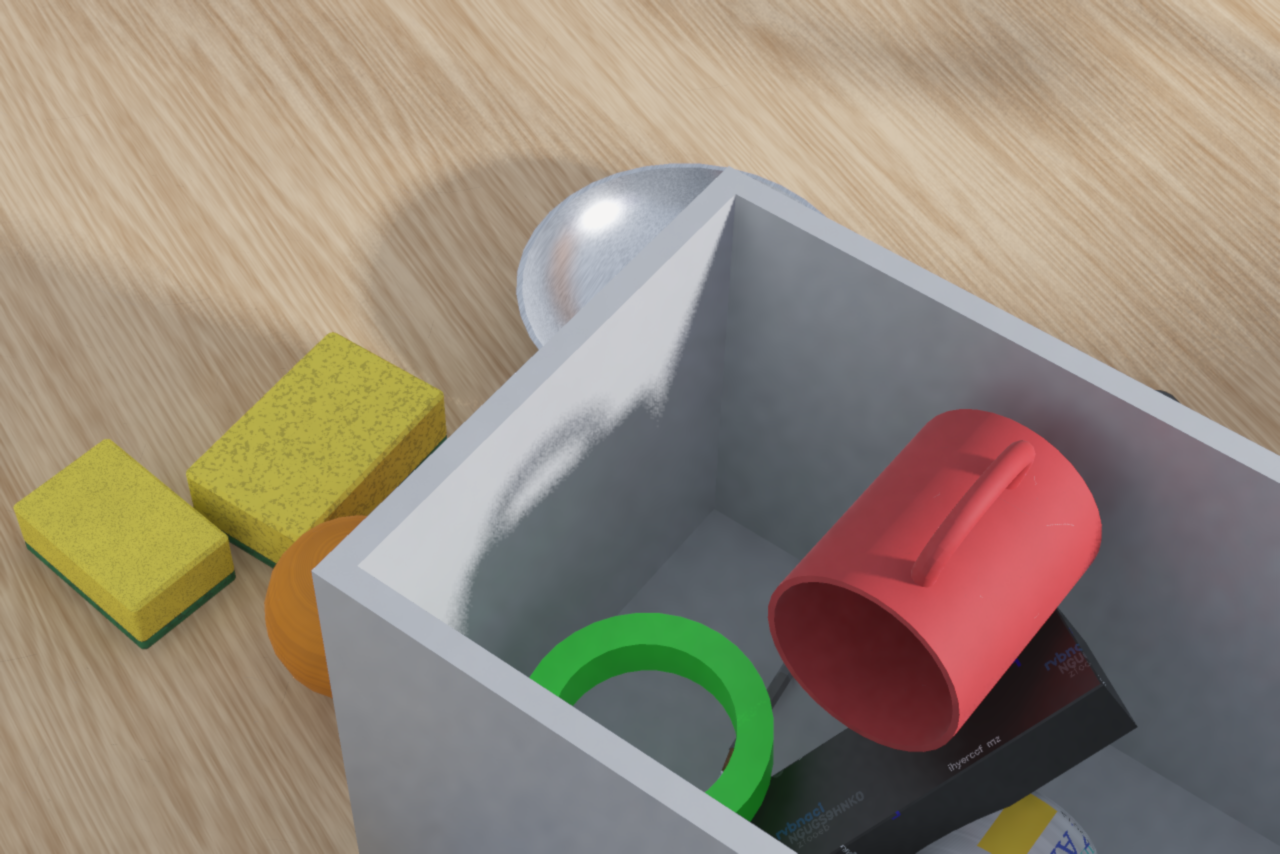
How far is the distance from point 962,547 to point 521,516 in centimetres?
18.5

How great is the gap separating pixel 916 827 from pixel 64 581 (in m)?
0.428

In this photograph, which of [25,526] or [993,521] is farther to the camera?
[25,526]

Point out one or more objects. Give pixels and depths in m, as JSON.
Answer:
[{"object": "mug", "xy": [936, 579], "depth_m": 0.821}]

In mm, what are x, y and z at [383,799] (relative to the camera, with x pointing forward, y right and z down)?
(916, -104, 151)

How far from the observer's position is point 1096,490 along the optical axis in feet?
2.998

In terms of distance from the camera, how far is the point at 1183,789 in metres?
1.010

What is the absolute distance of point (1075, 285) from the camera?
120.5 cm

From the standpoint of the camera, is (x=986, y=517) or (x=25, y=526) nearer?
(x=986, y=517)

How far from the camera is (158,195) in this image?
1236 millimetres

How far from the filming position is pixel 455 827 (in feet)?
2.909

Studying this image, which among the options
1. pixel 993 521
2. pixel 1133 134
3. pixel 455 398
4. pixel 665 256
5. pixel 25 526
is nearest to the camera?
pixel 993 521

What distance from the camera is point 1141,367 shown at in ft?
3.837

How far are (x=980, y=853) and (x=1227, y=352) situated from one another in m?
0.383

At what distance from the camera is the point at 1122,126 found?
128.2 centimetres

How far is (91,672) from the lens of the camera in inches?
41.06

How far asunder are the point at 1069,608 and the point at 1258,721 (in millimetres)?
91

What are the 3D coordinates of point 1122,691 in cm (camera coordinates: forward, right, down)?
(99.1, 21.1, 11.6)
